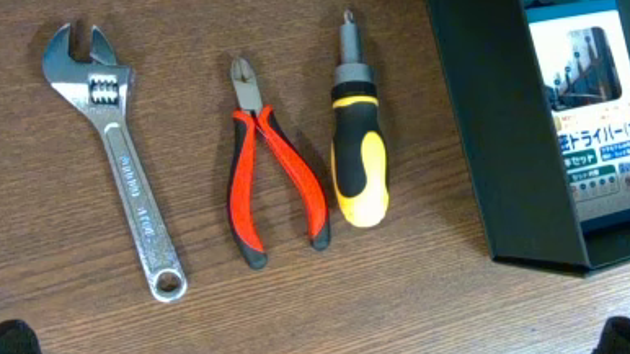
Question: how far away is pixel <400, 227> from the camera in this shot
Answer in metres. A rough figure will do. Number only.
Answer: 0.30

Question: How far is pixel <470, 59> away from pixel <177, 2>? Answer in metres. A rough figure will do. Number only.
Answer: 0.16

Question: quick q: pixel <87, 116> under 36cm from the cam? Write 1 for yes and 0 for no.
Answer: 1

